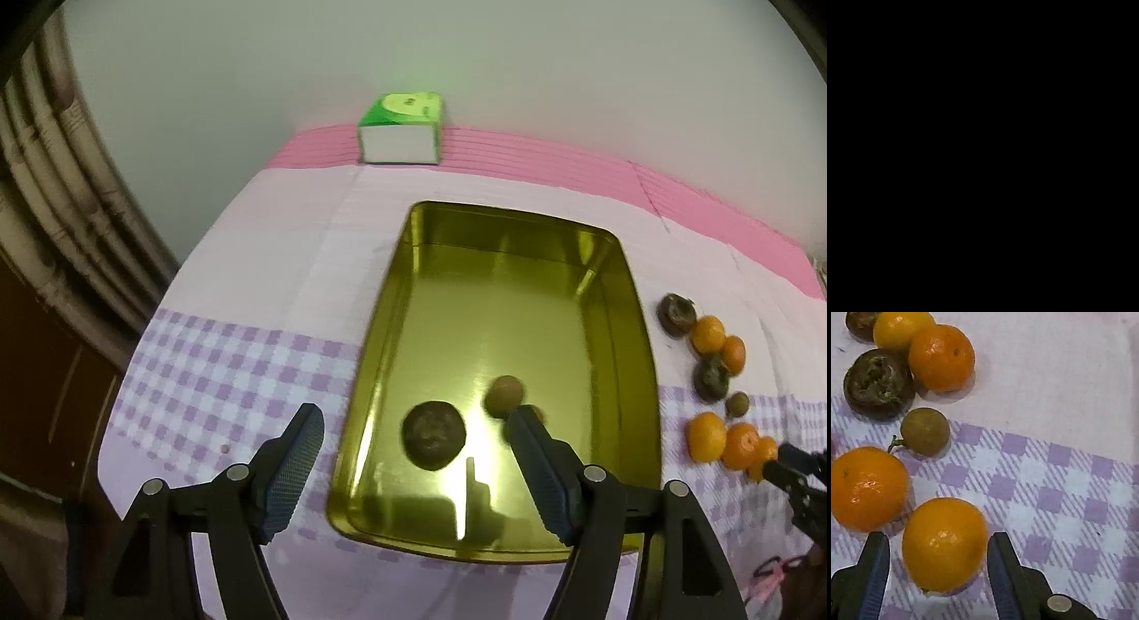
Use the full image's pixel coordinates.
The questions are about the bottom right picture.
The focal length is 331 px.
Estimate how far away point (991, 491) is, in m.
0.162
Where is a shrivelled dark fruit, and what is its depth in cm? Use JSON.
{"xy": [878, 383], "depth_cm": 17.6}
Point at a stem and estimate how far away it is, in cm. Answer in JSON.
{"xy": [897, 442], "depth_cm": 17.2}
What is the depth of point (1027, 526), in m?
0.152
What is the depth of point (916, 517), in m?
0.132
